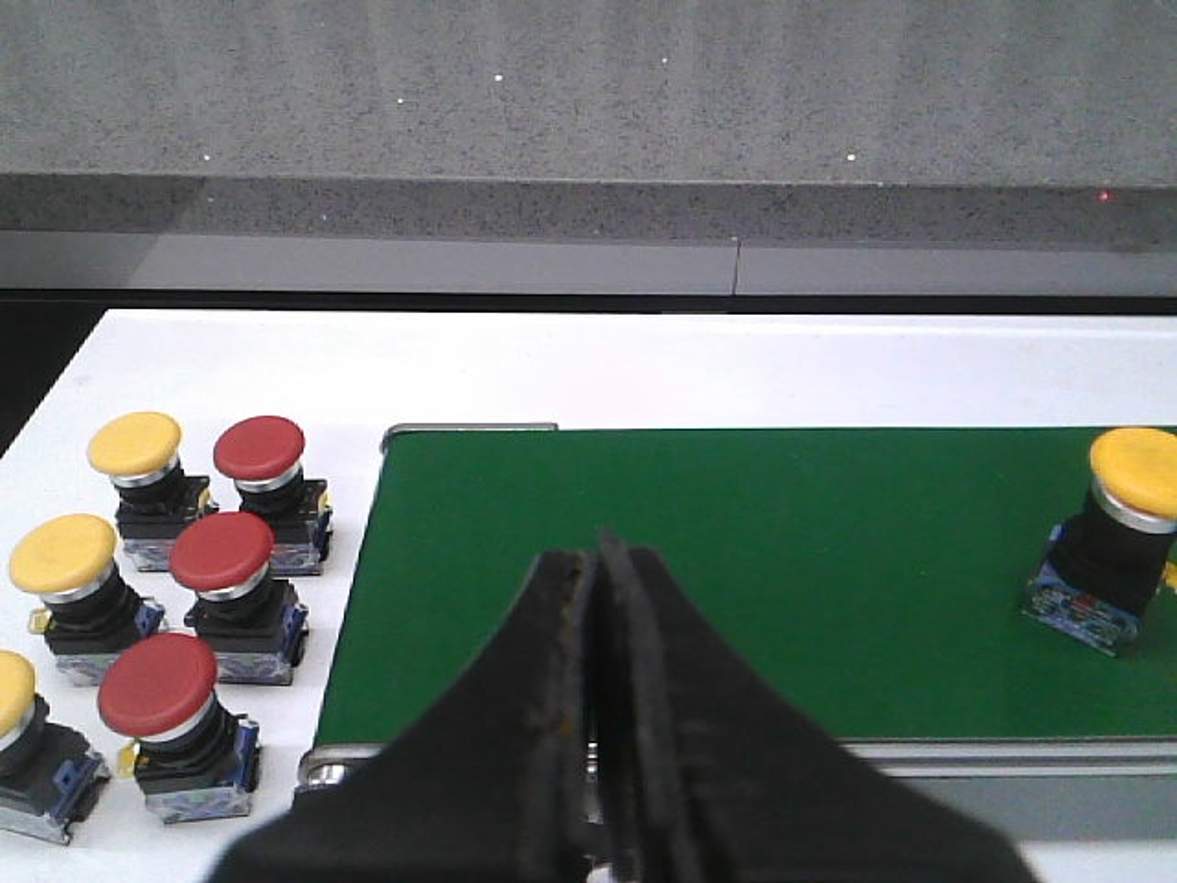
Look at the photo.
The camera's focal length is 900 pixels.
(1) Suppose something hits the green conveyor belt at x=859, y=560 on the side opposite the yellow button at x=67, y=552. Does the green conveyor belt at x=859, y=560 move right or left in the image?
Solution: Left.
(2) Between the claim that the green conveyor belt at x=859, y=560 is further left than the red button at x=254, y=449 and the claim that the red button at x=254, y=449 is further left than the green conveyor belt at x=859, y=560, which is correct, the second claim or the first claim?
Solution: The second claim.
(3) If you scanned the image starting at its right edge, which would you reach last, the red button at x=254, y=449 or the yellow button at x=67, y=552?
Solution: The yellow button.
